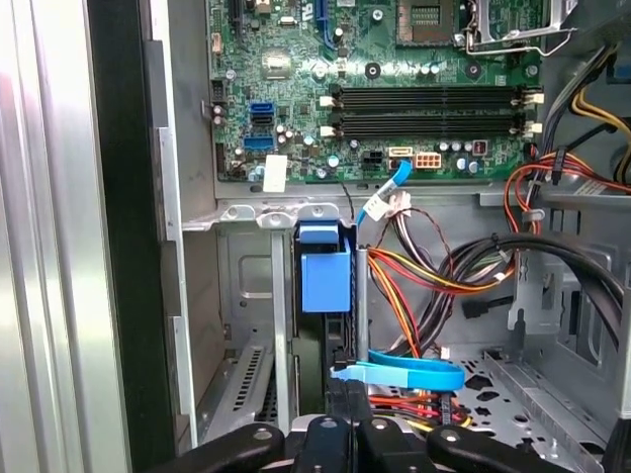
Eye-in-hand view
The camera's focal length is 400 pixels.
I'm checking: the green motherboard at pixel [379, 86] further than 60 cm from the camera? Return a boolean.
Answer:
false
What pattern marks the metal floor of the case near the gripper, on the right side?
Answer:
Rows of punched holes
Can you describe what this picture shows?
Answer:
A black robotic gripper reaches into an open computer case containing a green motherboard, bundles of coloured wires and a blue plastic part.
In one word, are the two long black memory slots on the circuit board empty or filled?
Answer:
Empty
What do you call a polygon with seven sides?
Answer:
A heptagon
